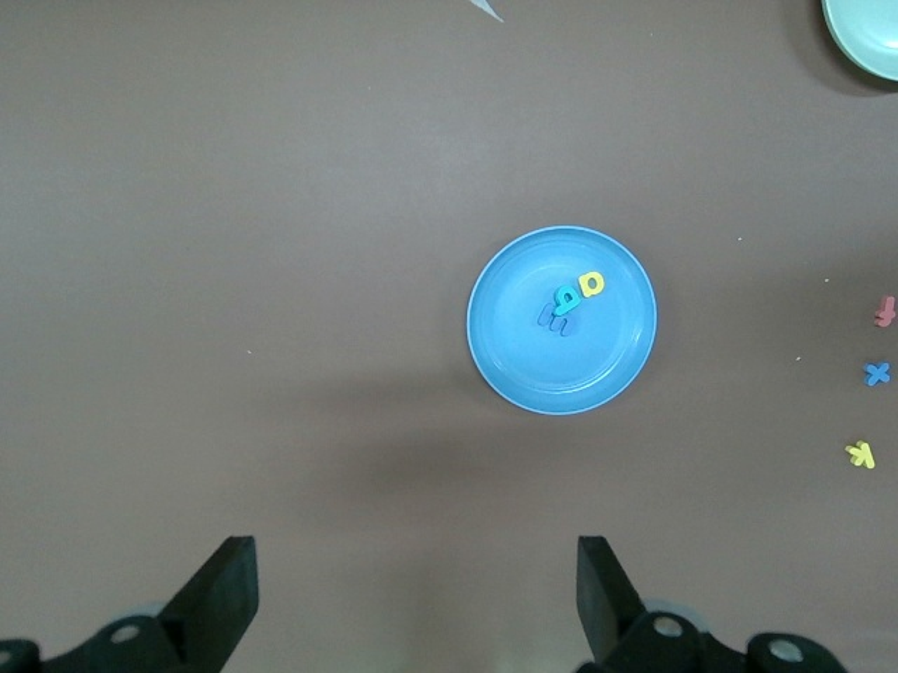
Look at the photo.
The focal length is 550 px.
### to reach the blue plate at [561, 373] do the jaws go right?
Yep

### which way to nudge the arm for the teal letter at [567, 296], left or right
Right

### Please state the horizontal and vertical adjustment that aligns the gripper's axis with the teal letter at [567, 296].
Right by 130 mm / up by 75 mm

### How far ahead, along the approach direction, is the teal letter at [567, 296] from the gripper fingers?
Approximately 417 mm

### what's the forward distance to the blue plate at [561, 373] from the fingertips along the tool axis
Approximately 424 mm

